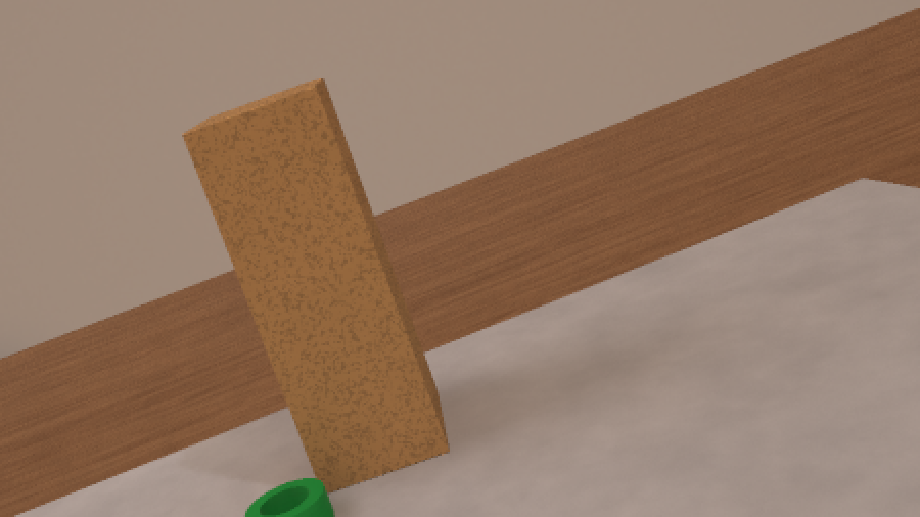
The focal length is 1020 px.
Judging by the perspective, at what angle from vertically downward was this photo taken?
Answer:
approximately 76°
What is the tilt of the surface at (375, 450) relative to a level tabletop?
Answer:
approximately 90°
